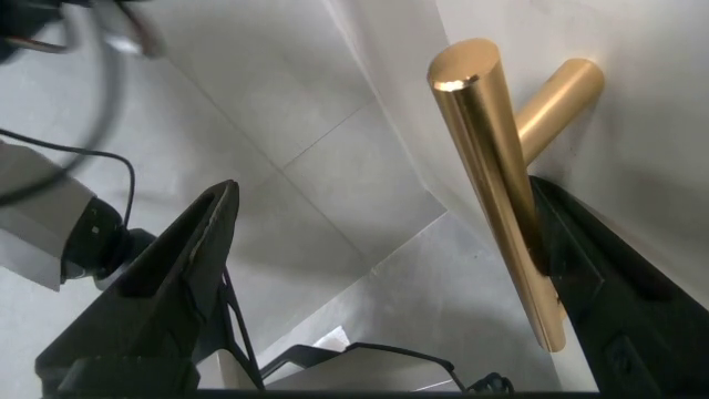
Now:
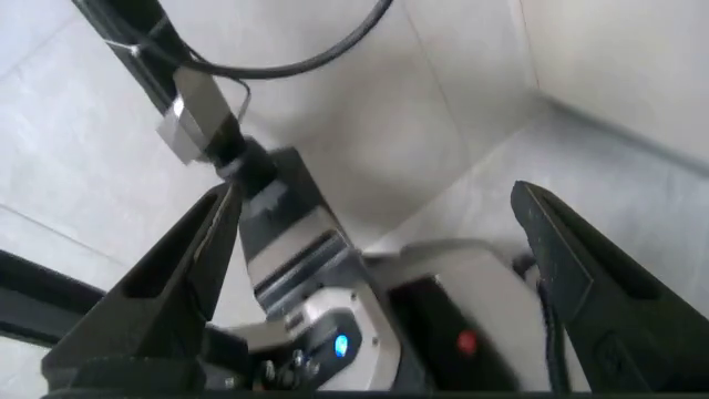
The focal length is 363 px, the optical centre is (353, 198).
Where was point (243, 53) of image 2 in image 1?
[115, 170]
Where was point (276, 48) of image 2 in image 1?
[158, 162]
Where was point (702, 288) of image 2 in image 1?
out of view
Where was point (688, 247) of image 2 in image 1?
out of view
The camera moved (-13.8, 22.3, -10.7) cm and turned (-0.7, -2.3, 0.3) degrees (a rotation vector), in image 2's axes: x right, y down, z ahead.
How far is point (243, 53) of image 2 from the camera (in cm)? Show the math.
Same point in image 1: (115, 170)
Lens distortion: small
Without the rotation = (115, 170) rotated by (0.7, 2.3, -0.3) degrees = (135, 167)
Parallax in y = 167 - 53 = 114 px
Pixels from centre = 167 - 198 = -31 px
Depth = (focal length · move down - pixels from centre · move ahead) / parallax = (363 · 22.3 - (-31) · (-10.7)) / 114 = (8094.9 - 331.7) / 114 = 7763.2 / 114 = 68.1 cm
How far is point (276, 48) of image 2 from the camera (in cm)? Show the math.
Same point in image 1: (158, 162)
Lens distortion: small
Without the rotation = (158, 162) rotated by (0.7, 2.3, -0.3) degrees = (176, 159)
Parallax in y = 159 - 48 = 111 px
Pixels from centre = 159 - 198 = -39 px
Depth = (focal length · move down - pixels from centre · move ahead) / parallax = (363 · 22.3 - (-39) · (-10.7)) / 111 = (8094.9 - 417.3) / 111 = 7677.6 / 111 = 69.2 cm
